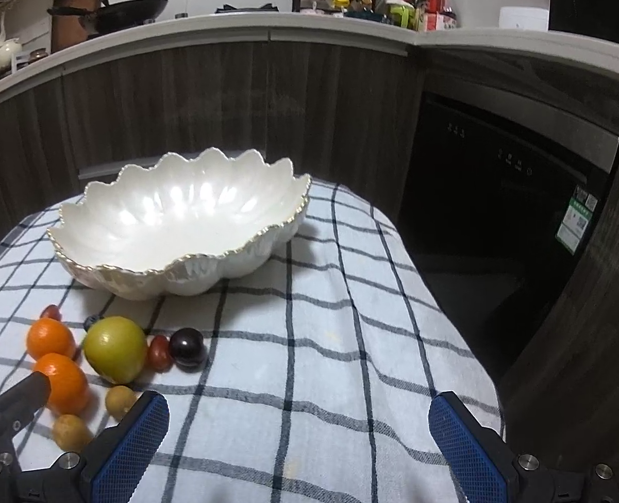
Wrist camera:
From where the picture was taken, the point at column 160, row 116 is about 724 millimeters away.
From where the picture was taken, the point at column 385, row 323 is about 244 millimeters away.
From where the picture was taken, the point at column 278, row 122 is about 786 millimeters away.
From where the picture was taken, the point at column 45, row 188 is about 748 millimeters away.
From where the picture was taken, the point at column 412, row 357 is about 215 millimeters away.
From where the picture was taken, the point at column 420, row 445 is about 155 millimeters away.
